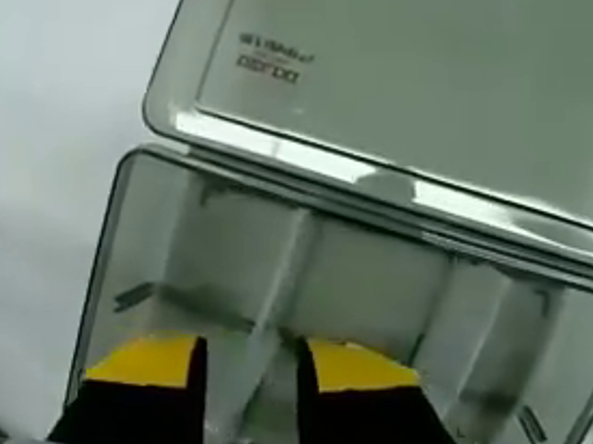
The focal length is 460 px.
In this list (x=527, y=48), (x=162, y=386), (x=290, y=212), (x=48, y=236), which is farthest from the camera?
(x=48, y=236)

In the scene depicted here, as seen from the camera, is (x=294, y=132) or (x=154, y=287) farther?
(x=154, y=287)

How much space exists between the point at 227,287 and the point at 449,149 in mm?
93

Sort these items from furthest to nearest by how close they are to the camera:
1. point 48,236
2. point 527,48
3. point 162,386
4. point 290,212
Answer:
point 48,236 > point 290,212 > point 527,48 > point 162,386

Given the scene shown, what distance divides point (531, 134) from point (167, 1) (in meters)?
0.14

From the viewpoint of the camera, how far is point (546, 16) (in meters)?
0.12

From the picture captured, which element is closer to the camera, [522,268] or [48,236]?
[522,268]

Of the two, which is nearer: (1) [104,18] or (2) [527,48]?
(2) [527,48]

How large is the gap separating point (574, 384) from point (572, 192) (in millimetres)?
61

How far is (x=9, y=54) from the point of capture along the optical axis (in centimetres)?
17.9

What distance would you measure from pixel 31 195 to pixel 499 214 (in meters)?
0.19

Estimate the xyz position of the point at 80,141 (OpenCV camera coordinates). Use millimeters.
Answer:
(-91, -32, 175)

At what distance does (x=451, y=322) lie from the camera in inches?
6.13

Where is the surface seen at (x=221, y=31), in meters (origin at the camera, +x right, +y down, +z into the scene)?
(-0.023, -0.059, 0.132)

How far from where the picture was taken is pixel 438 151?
12.4cm

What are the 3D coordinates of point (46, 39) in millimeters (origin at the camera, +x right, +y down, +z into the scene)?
(-115, -80, 174)

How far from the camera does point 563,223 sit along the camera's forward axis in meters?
0.12

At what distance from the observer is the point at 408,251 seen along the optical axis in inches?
6.13

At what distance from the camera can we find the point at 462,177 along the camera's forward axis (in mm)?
123

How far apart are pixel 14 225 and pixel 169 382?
0.14m

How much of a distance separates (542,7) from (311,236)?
11.0cm

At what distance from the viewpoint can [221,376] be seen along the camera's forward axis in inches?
6.83

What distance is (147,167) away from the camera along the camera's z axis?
0.13m
